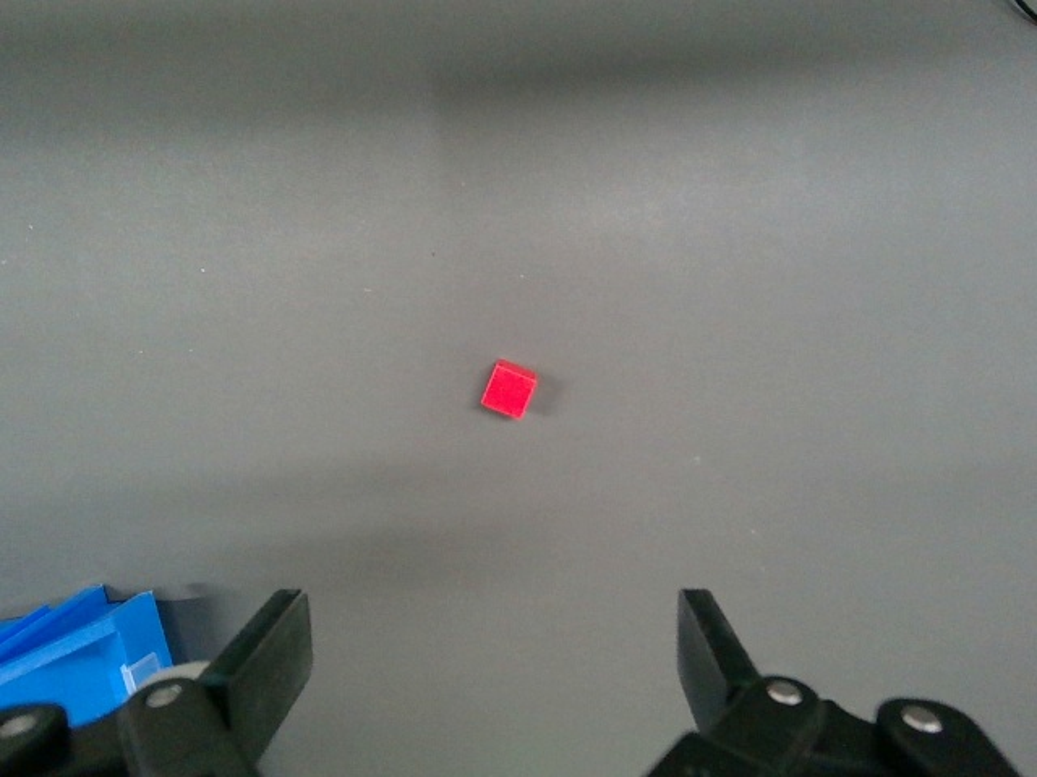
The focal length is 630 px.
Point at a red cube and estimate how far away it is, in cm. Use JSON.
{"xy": [507, 392], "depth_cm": 51.2}
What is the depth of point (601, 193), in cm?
51.5
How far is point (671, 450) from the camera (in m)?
0.550
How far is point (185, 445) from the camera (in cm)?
55.2
